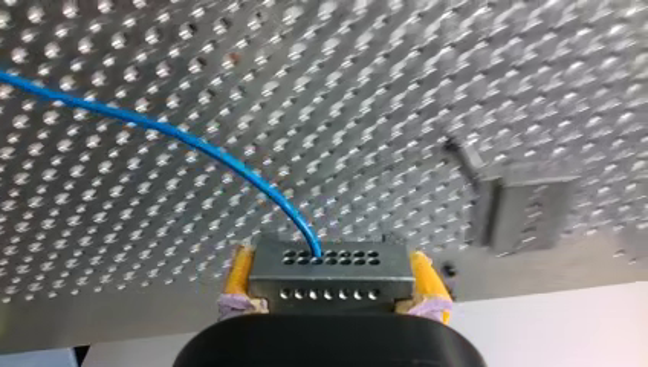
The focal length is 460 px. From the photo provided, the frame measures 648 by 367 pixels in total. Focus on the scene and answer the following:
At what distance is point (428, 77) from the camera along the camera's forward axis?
279 millimetres

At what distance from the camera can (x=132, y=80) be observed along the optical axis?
272 millimetres

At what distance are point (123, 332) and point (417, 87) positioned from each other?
0.317 metres

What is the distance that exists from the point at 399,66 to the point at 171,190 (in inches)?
6.80

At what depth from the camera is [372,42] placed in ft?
0.870

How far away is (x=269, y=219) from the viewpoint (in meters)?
0.335

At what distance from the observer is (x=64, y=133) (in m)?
0.291

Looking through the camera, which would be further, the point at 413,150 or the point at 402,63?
the point at 413,150

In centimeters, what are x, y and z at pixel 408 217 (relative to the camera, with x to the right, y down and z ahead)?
(6.1, 1.6, 34.0)

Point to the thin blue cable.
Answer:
(174,136)

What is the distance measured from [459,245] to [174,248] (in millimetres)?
219

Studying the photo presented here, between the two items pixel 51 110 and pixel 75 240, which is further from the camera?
pixel 75 240

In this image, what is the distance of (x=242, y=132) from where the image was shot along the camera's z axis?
29.5 centimetres

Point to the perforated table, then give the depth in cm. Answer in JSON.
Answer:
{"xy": [460, 78], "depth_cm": 28.0}

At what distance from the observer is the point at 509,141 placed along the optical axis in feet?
1.006

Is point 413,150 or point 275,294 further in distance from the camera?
point 413,150

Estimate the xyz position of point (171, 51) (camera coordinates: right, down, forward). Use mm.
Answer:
(-88, -83, 264)

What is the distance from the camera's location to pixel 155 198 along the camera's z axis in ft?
1.055

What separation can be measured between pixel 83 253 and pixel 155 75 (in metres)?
0.159
